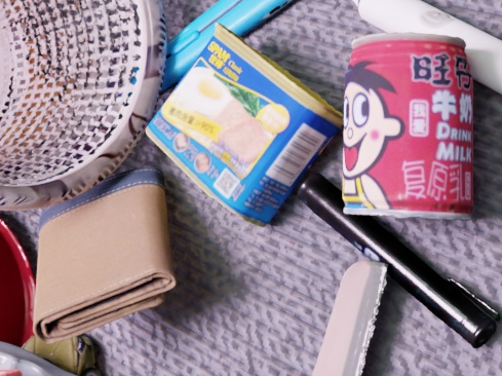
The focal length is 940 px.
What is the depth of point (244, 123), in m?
0.547
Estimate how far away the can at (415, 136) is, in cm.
49.7
